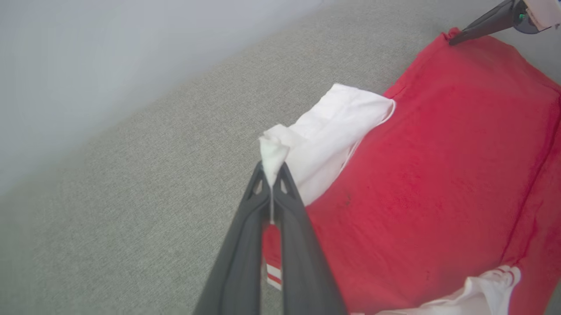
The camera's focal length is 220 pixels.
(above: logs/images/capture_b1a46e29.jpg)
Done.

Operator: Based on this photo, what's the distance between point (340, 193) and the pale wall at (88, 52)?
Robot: Estimated: 18.7 inches.
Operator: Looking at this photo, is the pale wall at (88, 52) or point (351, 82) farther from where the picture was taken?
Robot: The farther one is the pale wall at (88, 52).
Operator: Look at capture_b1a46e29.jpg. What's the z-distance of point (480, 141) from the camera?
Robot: The depth is 9.4 inches.
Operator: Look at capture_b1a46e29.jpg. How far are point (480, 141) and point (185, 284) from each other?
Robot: Roughly 13.5 inches in a straight line.
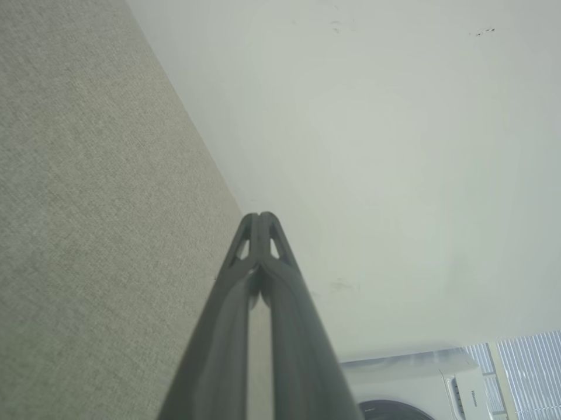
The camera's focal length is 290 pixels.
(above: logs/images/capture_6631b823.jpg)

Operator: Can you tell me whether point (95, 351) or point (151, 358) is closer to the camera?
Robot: It's point (95, 351).
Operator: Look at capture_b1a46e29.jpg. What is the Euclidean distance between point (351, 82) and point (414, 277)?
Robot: roughly 9.2 inches
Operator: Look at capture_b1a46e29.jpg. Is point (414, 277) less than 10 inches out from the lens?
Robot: Yep.
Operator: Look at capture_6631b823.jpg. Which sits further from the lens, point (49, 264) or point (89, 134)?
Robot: I think point (89, 134).
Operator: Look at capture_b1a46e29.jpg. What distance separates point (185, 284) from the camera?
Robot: 7.4 inches.
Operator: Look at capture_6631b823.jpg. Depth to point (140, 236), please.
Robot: It's roughly 8.3 inches from the lens.
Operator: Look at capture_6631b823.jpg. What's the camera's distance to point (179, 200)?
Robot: Estimated at 10.7 inches.
